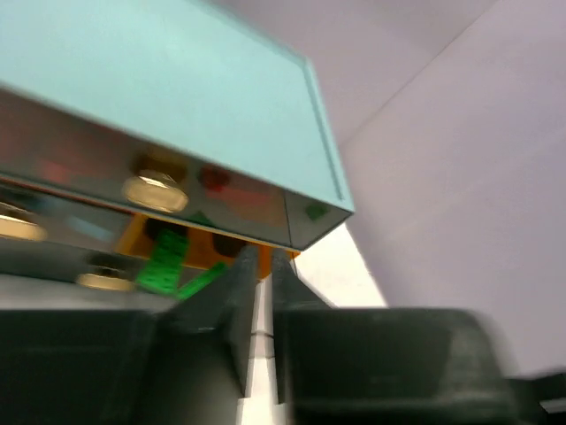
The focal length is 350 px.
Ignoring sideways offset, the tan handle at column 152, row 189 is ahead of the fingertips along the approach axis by 8.4 cm.
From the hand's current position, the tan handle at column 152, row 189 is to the left.
